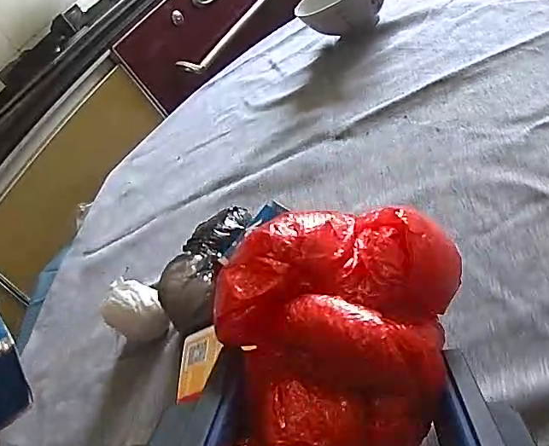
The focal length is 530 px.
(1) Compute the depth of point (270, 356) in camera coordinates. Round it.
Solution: About 4 inches
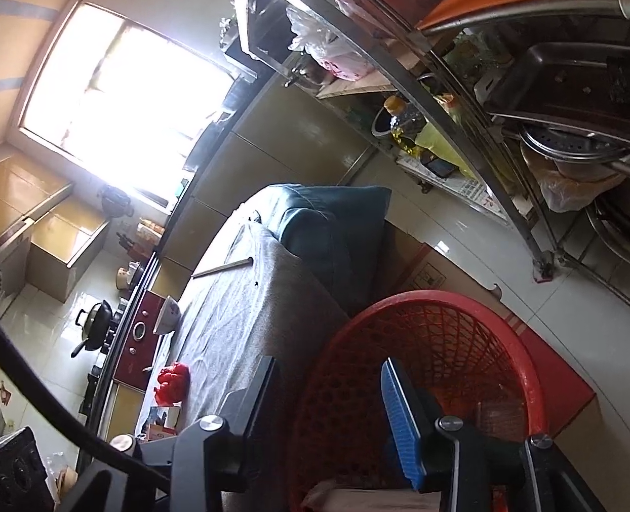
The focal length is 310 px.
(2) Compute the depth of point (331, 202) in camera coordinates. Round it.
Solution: About 19 inches
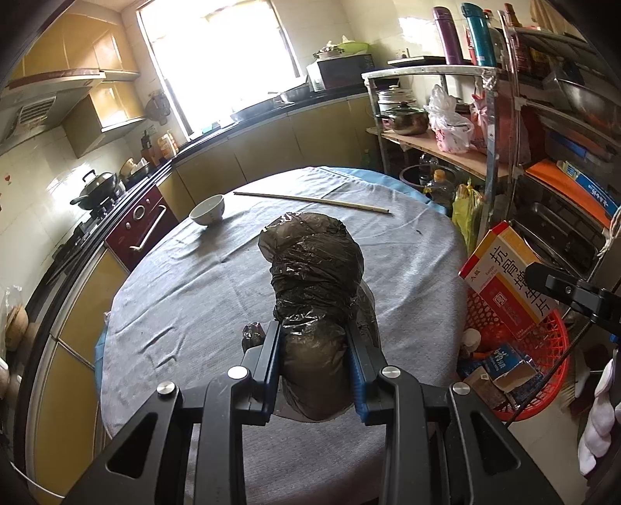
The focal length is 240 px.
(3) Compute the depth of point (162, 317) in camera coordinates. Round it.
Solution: About 17 inches
